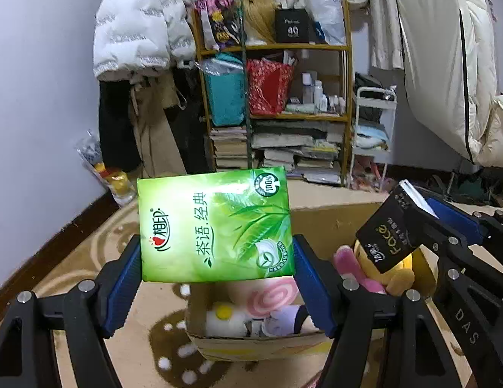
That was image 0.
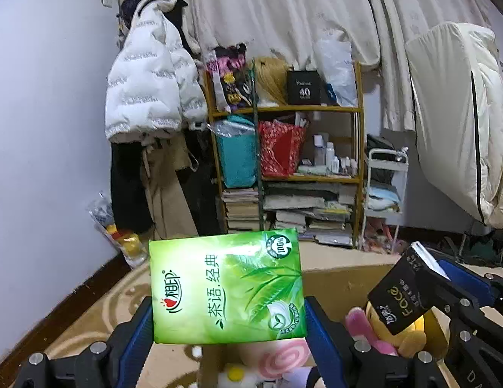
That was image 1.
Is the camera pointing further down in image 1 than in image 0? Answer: no
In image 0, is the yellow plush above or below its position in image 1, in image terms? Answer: above
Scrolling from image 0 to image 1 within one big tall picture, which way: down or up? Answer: up
